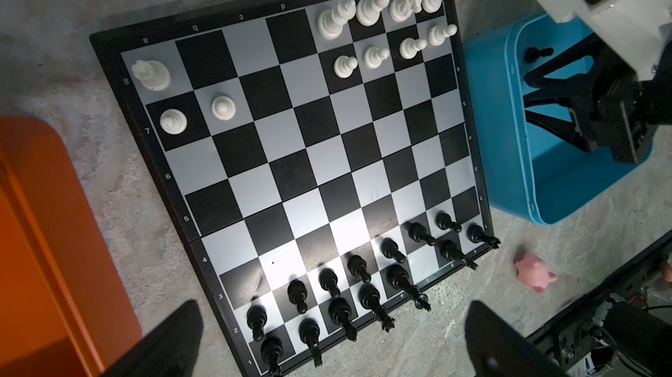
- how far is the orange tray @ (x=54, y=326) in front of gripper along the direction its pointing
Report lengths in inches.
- 2.5in
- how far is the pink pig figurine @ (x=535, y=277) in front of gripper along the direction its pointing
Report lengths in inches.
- 6.5in
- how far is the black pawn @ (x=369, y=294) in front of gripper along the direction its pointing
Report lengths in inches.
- 4.3in
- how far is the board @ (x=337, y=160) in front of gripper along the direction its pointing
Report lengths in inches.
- 5.7in
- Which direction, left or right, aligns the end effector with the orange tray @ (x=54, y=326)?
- Left
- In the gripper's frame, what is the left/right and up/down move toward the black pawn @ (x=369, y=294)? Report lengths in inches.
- Right 1.4in; down 5.1in
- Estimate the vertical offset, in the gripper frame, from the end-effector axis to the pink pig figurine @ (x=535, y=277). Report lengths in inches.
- Down 7.0in
